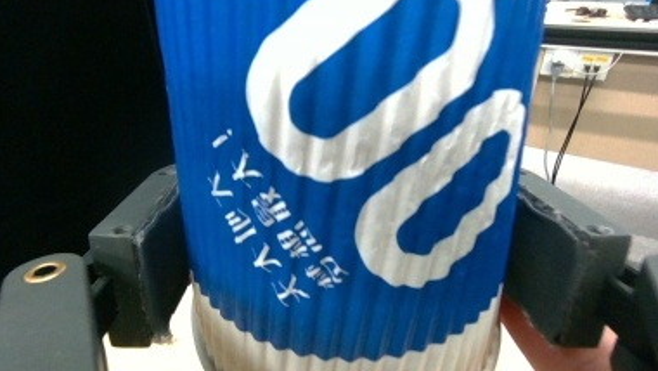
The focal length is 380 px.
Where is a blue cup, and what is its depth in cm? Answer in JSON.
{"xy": [348, 170], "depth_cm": 5.3}
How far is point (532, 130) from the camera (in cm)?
128.3
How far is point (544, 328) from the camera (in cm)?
7.5
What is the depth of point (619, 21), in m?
1.118
